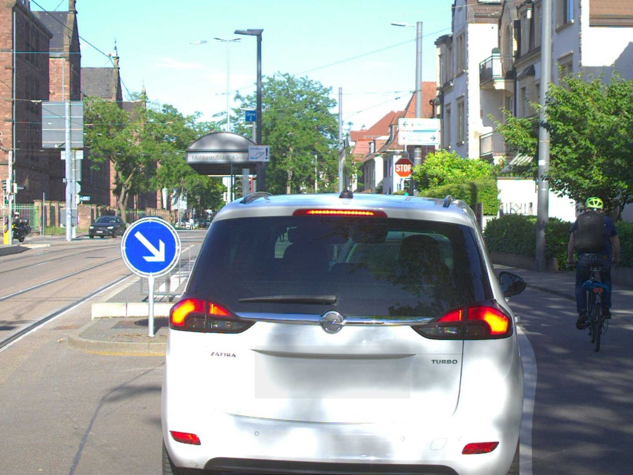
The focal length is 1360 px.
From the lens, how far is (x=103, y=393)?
11.6 metres

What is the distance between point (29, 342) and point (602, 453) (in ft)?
28.1

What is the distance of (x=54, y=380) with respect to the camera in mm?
12314

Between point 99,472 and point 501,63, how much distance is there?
2299 inches

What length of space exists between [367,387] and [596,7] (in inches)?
1781

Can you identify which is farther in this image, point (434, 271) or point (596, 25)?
point (596, 25)

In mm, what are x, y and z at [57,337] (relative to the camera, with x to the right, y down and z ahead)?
(-3118, 1198, 16324)

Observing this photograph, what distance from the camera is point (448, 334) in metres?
6.18

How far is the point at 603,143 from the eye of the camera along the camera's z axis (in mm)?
30581

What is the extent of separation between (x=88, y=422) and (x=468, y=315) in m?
4.54

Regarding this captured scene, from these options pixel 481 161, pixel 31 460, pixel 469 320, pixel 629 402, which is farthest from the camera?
pixel 481 161

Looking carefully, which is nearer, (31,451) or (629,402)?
(31,451)

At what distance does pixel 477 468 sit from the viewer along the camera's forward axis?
244 inches

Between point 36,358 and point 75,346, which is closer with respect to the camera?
point 36,358

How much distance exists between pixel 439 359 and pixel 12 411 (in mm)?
5264

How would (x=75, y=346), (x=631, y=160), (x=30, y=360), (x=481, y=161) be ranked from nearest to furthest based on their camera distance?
1. (x=30, y=360)
2. (x=75, y=346)
3. (x=631, y=160)
4. (x=481, y=161)

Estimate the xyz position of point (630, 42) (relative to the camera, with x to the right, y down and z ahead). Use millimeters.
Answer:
(11479, -7082, 49517)

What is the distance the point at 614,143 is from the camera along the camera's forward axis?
29908 millimetres

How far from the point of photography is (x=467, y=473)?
20.2 ft

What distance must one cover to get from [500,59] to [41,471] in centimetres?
5896

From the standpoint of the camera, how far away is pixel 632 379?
13173 millimetres

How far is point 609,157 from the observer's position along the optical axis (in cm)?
3460

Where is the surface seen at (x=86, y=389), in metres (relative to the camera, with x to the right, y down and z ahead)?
(-1.97, 1.30, 11.63)
